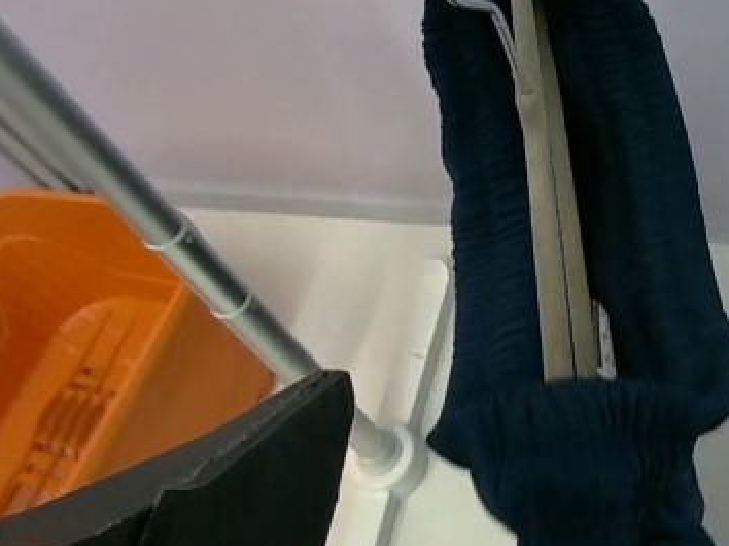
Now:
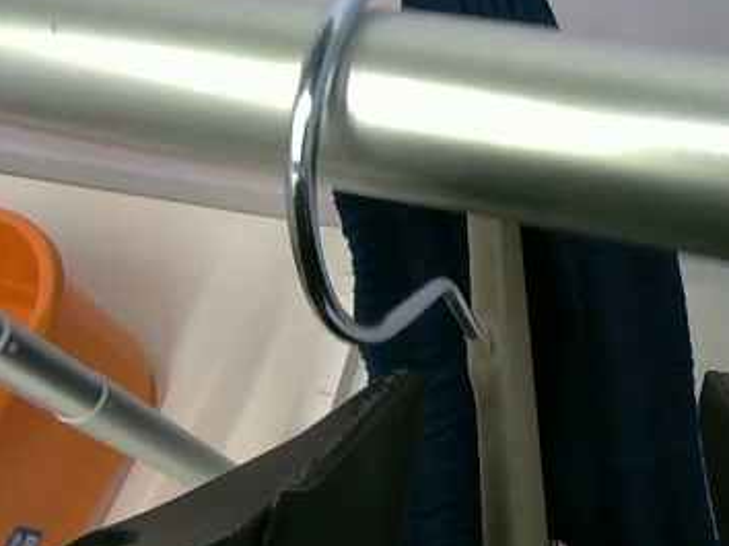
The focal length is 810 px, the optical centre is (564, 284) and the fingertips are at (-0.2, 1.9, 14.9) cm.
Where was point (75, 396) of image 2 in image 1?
[227, 294]
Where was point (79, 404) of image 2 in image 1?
[230, 302]
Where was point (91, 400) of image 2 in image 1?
[238, 300]
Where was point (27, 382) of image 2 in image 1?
[196, 274]
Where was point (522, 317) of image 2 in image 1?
[554, 83]
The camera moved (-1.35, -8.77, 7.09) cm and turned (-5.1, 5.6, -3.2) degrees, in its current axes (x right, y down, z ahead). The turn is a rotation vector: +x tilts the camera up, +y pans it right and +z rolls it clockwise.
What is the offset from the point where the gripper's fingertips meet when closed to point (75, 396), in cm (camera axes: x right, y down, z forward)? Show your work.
Same point in image 1: (227, 294)
Lens distortion: small
With the camera's turn undone = (227, 294) rotated by (5.1, -5.6, 3.2) degrees = (130, 198)
Disparity in y = 198 - 396 = -198 px
Pixels from centre = 198 - 284 = -86 px
Depth = (focal length · move down - pixels from centre · move ahead) / disparity = (810 · (-8.77) - (-86) · 7.09) / (-198) = (-7103.7 - (-609.74)) / (-198) = -6493.96 / (-198) = 32.8 cm
Right of the camera ≈ -20.1 cm
Down from the camera ≈ 4.6 cm
From the fingertips = (right, down, depth) - fingertips = (-20.1, 4.6, 32.8) - (-0.2, 1.9, 14.9) = (-19.9, 2.7, 17.9) cm
Would the fingertips close on that exact spot? no
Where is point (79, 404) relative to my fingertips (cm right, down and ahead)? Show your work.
Same point in image 1: (230, 302)
Lens distortion: small
With the camera's turn undone = (230, 302) rotated by (5.1, -5.6, 3.2) degrees = (133, 207)
Disparity in y = 207 - 404 = -197 px
Pixels from centre = 207 - 284 = -77 px
Depth = (focal length · move down - pixels from centre · move ahead) / disparity = (810 · (-8.77) - (-77) · 7.09) / (-197) = (-7103.7 - (-545.93)) / (-197) = -6557.77 / (-197) = 33.3 cm
Right of the camera ≈ -20.2 cm
Down from the camera ≈ 5.0 cm
From the fingertips = (right, down, depth) - fingertips = (-20.2, 5.0, 33.3) - (-0.2, 1.9, 14.9) = (-20.0, 3.1, 18.4) cm
Would the fingertips close on that exact spot? no
